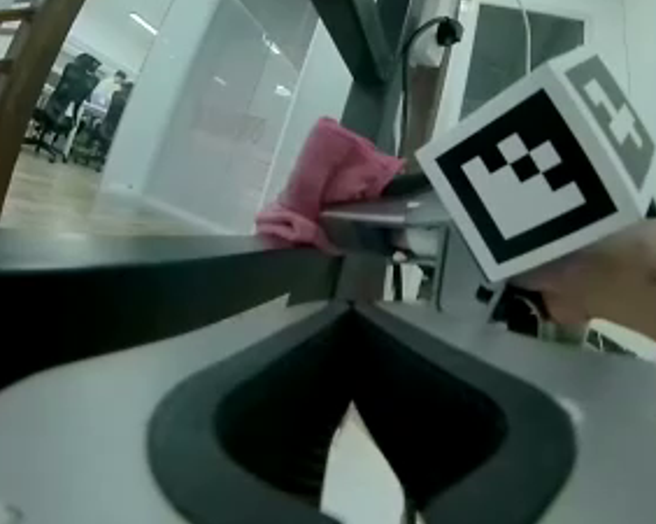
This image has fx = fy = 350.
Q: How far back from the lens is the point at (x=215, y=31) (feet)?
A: Around 8.4ft.
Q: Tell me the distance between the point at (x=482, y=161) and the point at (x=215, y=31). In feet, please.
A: Roughly 10.7ft in a straight line.
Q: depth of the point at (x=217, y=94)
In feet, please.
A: Approximately 8.5ft.
